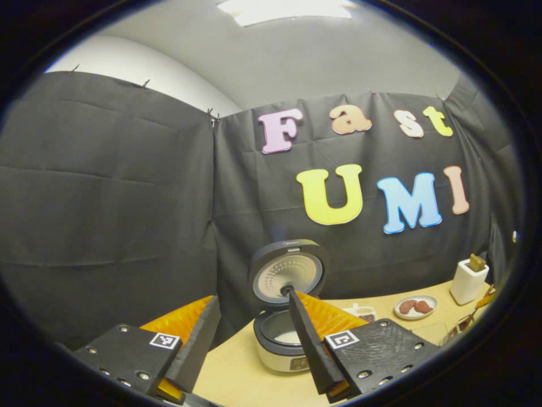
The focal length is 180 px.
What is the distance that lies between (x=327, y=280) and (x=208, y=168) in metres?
1.083

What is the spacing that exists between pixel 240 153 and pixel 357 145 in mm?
752

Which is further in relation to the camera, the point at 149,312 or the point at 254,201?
the point at 254,201

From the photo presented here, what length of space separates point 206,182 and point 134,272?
2.498ft

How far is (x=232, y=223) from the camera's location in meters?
1.059

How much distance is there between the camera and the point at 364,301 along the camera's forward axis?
0.689 metres

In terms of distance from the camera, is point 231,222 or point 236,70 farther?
point 236,70

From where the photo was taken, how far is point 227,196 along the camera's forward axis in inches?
43.41

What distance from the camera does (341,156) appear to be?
0.940m

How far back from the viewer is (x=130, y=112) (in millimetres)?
664

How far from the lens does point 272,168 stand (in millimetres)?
1071

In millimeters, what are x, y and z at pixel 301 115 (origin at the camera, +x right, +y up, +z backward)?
(223, 675, -1085)

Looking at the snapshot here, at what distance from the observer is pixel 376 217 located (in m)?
0.824

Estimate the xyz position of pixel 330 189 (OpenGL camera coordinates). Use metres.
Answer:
(0.320, 0.084, -0.928)

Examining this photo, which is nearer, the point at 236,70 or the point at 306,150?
the point at 306,150

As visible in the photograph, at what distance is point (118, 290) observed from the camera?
0.468 metres

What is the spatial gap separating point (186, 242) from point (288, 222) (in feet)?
1.870

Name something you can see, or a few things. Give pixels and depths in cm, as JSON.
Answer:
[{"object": "cooker", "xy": [282, 336], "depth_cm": 41.3}]
